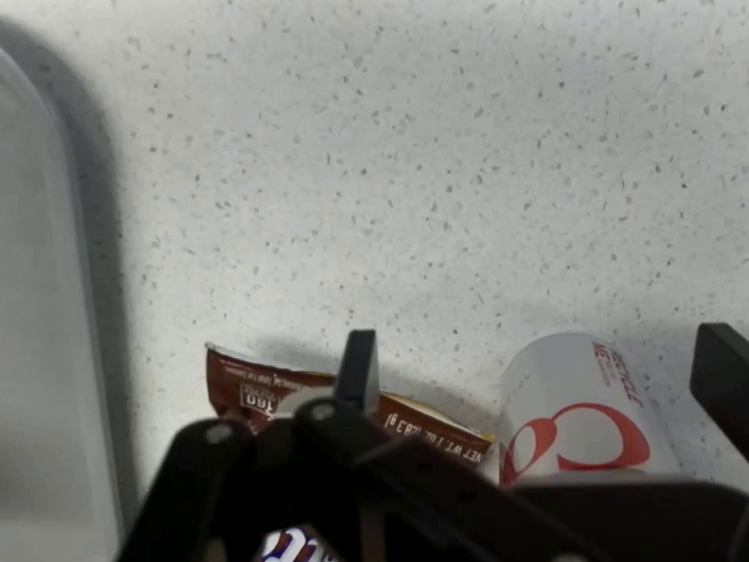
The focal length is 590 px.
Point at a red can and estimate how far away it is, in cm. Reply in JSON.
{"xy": [579, 426], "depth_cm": 17.4}
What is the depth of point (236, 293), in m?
0.26
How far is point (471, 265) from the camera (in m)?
0.24
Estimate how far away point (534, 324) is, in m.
0.24
